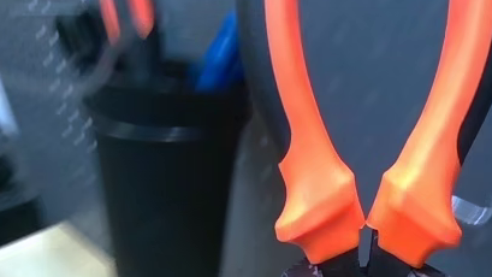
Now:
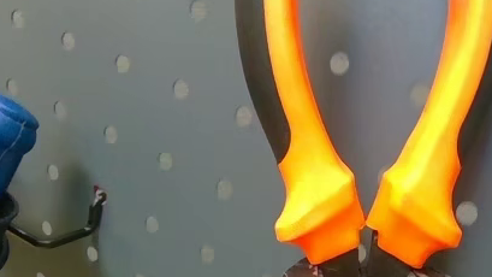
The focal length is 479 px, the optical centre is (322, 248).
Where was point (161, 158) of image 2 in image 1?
[321, 41]
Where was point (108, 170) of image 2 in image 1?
hidden
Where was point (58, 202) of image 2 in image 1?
hidden
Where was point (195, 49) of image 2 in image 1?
out of view
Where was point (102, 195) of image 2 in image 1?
hidden
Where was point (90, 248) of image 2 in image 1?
hidden
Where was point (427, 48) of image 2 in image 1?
out of view
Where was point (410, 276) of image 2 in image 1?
on the gripper
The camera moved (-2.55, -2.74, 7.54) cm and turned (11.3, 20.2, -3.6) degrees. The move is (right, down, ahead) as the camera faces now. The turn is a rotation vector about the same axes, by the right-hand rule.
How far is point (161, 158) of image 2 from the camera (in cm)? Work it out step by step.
In image 1: (321, 41)
Lens distortion: small
Corrected for the turn = (321, 41) rotated by (-11.3, -20.2, 3.6) degrees = (161, 133)
Parallax in y = 133 - 158 = -25 px
Pixels from centre = 133 - 248 = -115 px
Depth = (focal length * move down - pixels from centre * move ahead) / parallax = (479 * (-2.74) - (-115) * 7.54) / (-25) = (-1312.46 - (-867.1)) / (-25) = -445.36 / (-25) = 17.8 cm
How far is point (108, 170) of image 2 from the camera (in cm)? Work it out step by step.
In image 1: hidden, so can't triangulate
Depth ~ 17.8 cm
